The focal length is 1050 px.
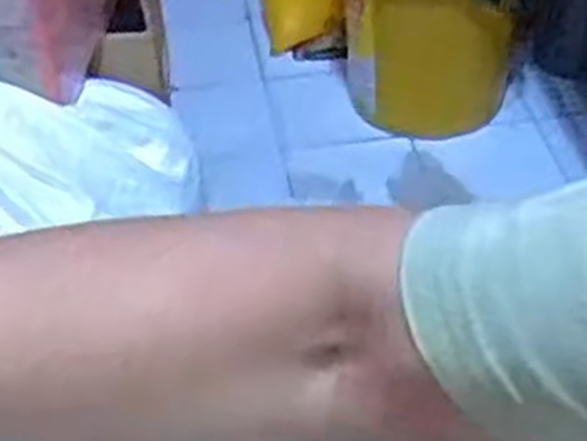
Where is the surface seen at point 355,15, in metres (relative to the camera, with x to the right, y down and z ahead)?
(0.088, -0.283, 1.489)

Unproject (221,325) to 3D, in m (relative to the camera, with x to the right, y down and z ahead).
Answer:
(-0.021, 0.031, 0.309)

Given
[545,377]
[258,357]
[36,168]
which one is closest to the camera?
[545,377]

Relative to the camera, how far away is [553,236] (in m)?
0.278

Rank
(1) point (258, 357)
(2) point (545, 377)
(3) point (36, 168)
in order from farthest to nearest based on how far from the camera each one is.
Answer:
1. (3) point (36, 168)
2. (1) point (258, 357)
3. (2) point (545, 377)

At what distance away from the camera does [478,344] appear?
27.7 centimetres

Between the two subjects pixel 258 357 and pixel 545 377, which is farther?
pixel 258 357

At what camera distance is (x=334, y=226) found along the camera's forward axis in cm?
32.6

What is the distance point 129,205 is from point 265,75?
0.628 metres

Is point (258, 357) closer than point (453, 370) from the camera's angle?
No

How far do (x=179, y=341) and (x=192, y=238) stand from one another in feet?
0.112

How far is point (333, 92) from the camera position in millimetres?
1711

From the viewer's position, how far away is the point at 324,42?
1812mm

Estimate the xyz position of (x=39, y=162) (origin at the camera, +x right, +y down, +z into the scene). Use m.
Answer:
(-0.263, -0.059, 1.115)

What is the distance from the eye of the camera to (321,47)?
71.31 inches

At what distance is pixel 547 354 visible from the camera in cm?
26.6

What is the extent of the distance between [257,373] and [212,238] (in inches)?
1.72

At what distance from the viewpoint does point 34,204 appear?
1099 mm

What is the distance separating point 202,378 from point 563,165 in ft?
4.653

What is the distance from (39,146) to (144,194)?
12.2 cm

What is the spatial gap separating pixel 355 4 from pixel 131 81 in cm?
36.0

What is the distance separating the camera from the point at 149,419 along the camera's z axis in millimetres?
320
